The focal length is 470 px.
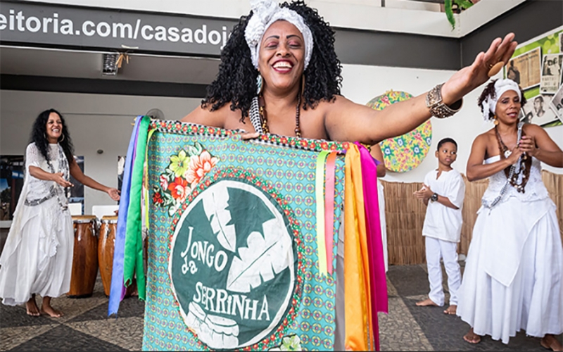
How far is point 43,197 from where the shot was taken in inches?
167

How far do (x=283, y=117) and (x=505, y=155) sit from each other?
2282 mm

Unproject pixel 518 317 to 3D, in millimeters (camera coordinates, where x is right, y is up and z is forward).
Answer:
(1616, -968, 3178)

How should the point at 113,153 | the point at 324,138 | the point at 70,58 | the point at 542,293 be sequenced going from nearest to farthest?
1. the point at 324,138
2. the point at 542,293
3. the point at 70,58
4. the point at 113,153

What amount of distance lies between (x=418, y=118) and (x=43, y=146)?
13.0ft

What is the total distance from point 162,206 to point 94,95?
27.6ft

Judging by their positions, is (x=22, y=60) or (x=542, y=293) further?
(x=22, y=60)

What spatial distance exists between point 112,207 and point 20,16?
283 cm

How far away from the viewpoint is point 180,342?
1.61 meters

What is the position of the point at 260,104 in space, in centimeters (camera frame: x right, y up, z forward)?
(-8, 28, 181)

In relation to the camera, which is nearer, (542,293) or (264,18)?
(264,18)

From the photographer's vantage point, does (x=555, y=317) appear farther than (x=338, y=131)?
Yes

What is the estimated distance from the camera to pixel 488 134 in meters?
3.58

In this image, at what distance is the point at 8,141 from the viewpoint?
363 inches

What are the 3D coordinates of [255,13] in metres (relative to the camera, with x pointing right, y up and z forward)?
(-0.10, 0.61, 1.75)

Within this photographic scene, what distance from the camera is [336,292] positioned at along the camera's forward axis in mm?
1438

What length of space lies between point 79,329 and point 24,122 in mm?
6833

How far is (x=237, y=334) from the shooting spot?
1.51 meters

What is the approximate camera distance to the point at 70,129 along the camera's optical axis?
30.9 feet

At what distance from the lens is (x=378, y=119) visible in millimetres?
1456

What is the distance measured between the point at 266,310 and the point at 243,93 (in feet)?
2.72

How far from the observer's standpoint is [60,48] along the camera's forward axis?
197 inches

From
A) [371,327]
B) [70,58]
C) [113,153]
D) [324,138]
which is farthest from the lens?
[113,153]
